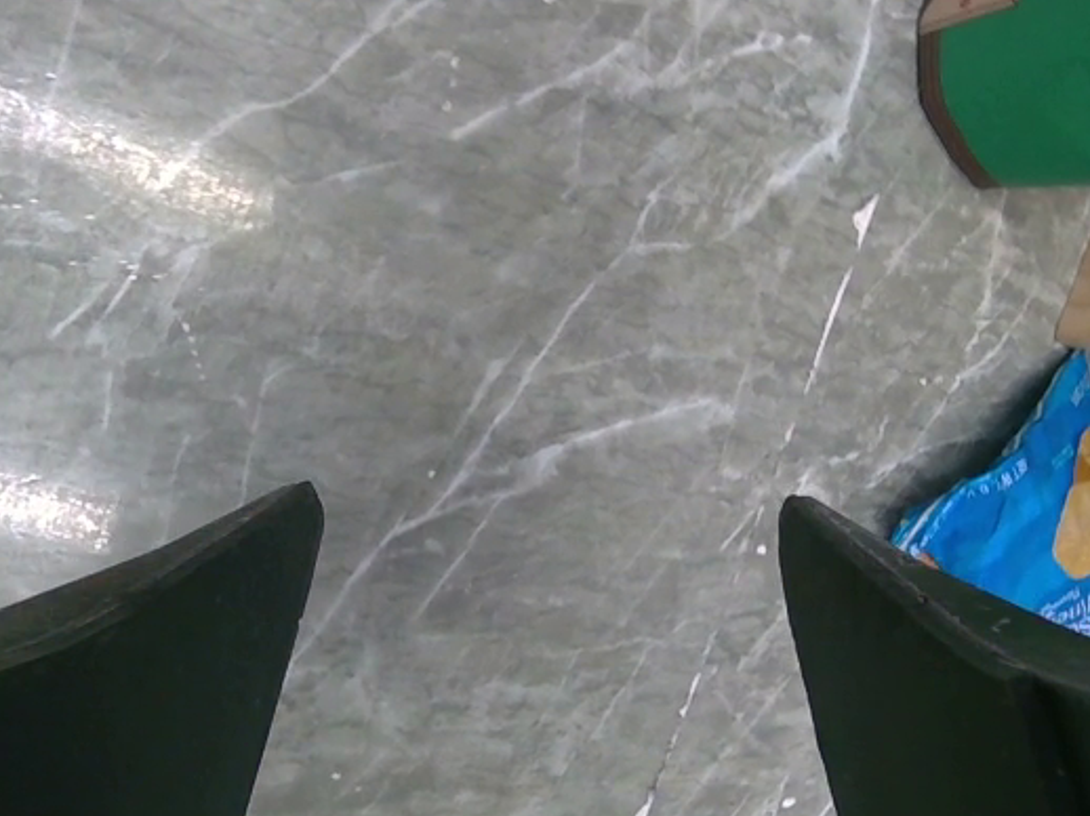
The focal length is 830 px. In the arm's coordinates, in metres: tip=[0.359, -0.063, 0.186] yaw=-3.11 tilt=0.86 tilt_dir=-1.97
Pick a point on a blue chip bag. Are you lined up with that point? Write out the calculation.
Blue chip bag: pixel (1036, 531)
Spot straight below the gripper: (363, 406)
Gap right in the image ≈ 0.313 m
Gap up in the image ≈ -0.068 m
Image right, in the arm's axes = (cos(yaw), sin(yaw)) = (cos(-3.11), sin(-3.11)) = (-1.000, -0.032)
Image up, in the arm's axes = (-sin(yaw), cos(yaw)) = (0.032, -1.000)
Move = gap right · image right + gap up · image up = 0.313 · (-1.000, -0.032) + (-0.068) · (0.032, -1.000) = (-0.315, 0.058) m
Goal = tip + move = (0.359, -0.063) + (-0.315, 0.058) = (0.044, -0.005) m
Distance to move = √((-0.315)² + 0.058²) = 0.320 m
Lined up (within 0.02 m)? 0.320 ≥ 0.02, so no
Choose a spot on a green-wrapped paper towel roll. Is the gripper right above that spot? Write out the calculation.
Green-wrapped paper towel roll: pixel (1088, 38)
Spot straight below the gripper: (363, 406)
Gap right in the image ≈ 0.250 m
Gap up in the image ≈ 0.139 m
Image right, in the arm's axes = (cos(yaw), sin(yaw)) = (cos(-3.11), sin(-3.11)) = (-1.000, -0.032)
Image up, in the arm's axes = (-sin(yaw), cos(yaw)) = (0.032, -1.000)
Move = gap right · image right + gap up · image up = 0.250 · (-1.000, -0.032) + 0.139 · (0.032, -1.000) = (-0.246, -0.147) m
Goal = tip + move = (0.359, -0.063) + (-0.246, -0.147) = (0.113, -0.210) m
Distance to move = √((-0.246)² + (-0.147)²) = 0.287 m
Lined up (within 0.02 m)? 0.287 ≥ 0.02, so no
